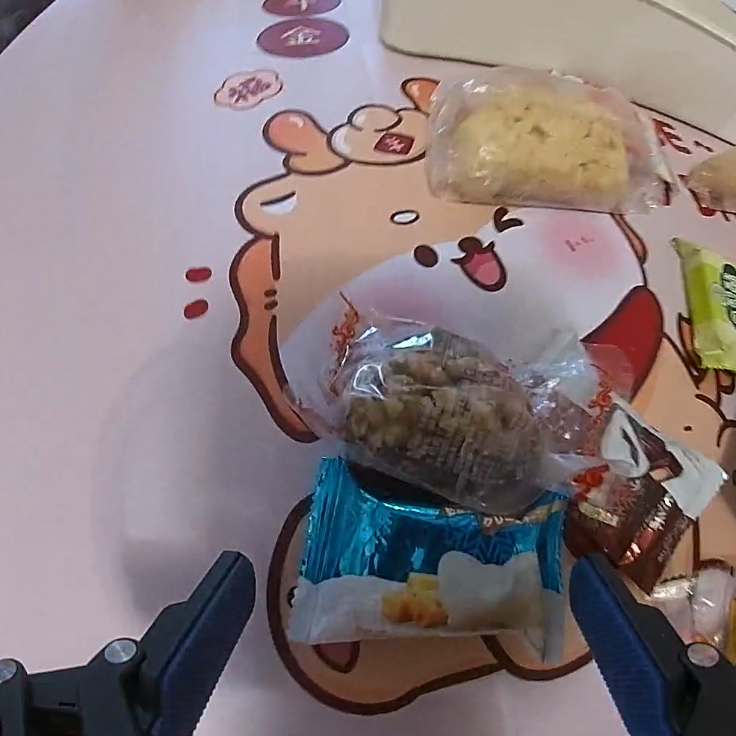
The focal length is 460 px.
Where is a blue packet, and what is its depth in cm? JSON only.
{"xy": [394, 563], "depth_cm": 11.1}
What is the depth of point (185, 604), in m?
0.09
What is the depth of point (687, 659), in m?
0.07
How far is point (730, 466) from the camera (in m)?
0.16
